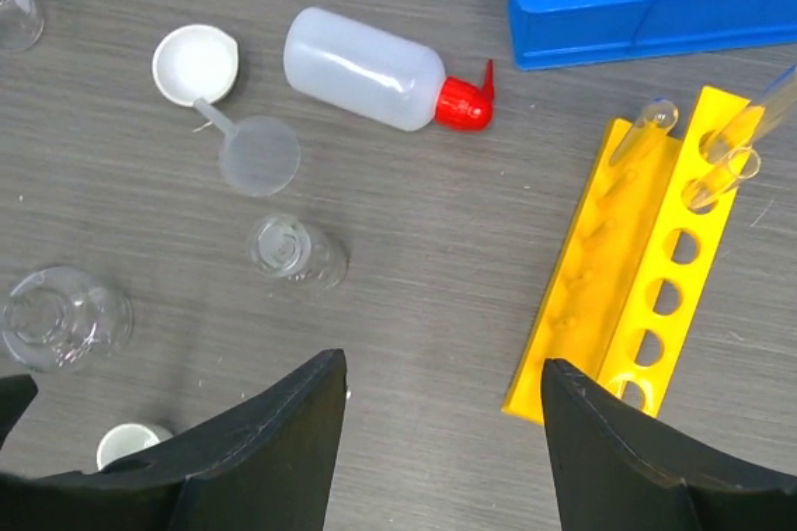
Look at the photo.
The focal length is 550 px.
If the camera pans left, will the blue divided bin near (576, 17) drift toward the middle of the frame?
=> no
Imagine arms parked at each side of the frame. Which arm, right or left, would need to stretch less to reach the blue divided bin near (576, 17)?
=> right
